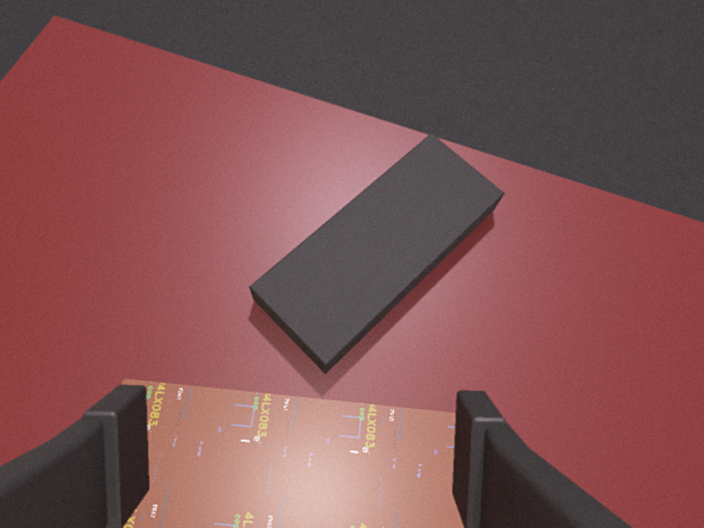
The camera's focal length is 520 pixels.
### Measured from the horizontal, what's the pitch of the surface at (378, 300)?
~0°

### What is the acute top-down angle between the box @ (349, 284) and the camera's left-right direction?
~45°

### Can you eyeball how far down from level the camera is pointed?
~67°

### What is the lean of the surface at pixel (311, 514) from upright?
~90°

